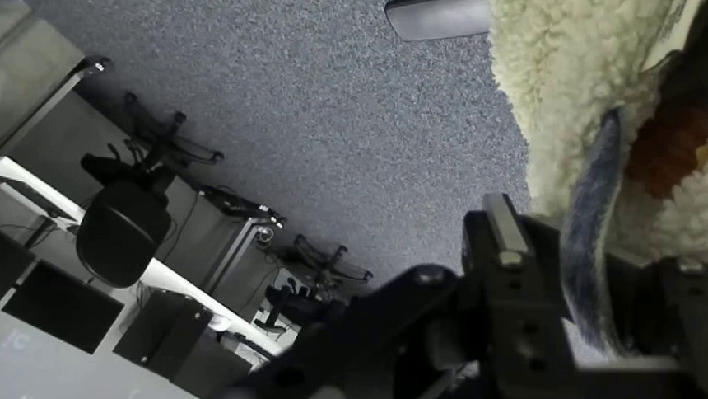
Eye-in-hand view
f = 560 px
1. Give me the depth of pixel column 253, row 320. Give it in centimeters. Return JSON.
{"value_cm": 432.3}
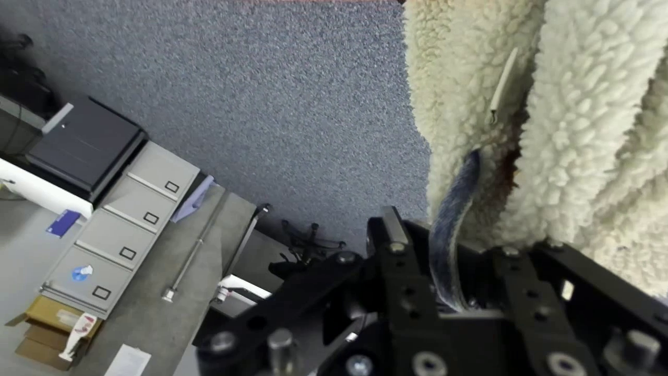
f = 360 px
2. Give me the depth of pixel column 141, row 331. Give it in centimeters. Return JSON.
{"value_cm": 274.9}
